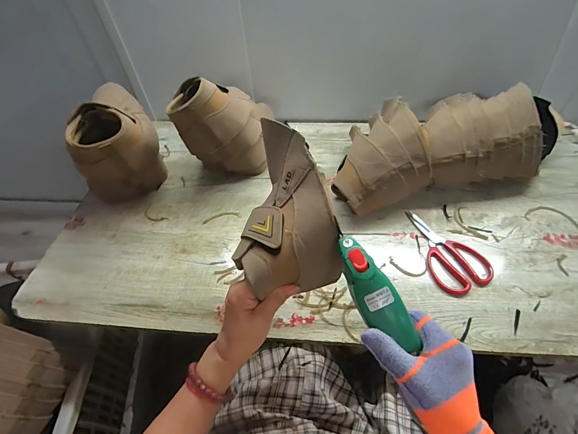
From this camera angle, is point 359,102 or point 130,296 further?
point 359,102

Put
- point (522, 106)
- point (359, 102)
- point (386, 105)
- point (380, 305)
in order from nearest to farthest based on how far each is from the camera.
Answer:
point (380, 305)
point (522, 106)
point (386, 105)
point (359, 102)

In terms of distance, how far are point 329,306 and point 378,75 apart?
2.109ft

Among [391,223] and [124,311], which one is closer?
[124,311]

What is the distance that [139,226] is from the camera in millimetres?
670

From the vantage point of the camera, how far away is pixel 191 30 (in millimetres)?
761

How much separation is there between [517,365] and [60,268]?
1.24 metres

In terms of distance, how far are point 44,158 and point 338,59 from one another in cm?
185.8

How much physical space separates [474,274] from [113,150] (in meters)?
0.68

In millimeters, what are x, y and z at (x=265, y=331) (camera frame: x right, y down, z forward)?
(-27, 127, 343)

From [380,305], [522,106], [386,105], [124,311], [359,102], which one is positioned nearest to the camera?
[380,305]

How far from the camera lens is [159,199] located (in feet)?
2.33

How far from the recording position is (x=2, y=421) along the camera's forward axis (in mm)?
468

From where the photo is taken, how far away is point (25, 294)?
1.861 feet

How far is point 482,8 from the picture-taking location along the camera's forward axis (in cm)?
71.6

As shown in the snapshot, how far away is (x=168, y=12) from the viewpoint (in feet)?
2.43

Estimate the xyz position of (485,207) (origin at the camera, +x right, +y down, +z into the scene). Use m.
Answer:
(0.420, -0.019, 0.662)

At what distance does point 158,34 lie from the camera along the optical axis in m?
0.78

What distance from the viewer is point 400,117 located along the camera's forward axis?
2.020ft

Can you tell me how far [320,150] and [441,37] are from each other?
40.3 centimetres

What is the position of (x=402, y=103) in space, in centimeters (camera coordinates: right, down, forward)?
(23.4, -23.2, 63.5)

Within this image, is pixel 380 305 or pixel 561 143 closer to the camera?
pixel 380 305

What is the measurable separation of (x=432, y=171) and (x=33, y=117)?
6.468ft
